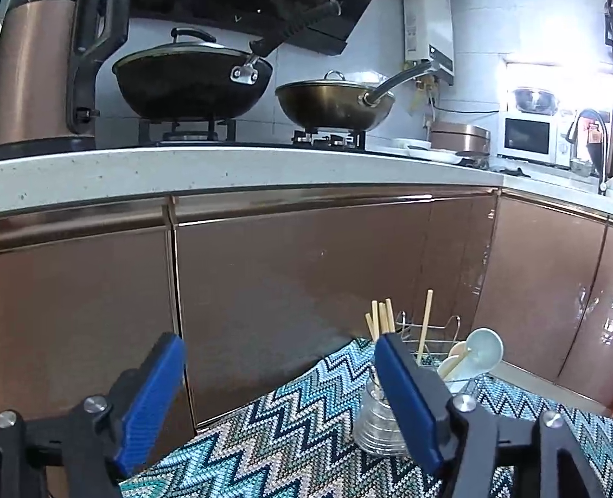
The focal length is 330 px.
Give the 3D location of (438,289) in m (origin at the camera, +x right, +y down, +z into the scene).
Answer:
(0.365, 0.110, 0.864)

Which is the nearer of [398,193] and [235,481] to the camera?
[235,481]

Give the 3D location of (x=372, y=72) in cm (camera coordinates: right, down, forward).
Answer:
(30.8, -78.2, 131.8)

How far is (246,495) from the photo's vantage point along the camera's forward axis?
288mm

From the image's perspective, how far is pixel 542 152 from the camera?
4.354 ft

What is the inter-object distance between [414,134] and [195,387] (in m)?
1.62

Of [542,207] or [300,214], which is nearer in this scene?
[300,214]

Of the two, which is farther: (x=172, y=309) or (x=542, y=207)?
(x=542, y=207)

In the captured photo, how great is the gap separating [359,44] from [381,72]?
18.6 centimetres

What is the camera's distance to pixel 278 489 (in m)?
0.30

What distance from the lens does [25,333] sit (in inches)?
9.41

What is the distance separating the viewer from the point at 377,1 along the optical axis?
1.24 m

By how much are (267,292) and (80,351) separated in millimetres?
254

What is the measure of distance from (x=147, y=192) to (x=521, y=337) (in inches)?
53.50

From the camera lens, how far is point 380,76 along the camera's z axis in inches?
53.39

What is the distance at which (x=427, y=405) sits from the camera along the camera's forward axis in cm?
8.3

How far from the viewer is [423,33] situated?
4.273ft
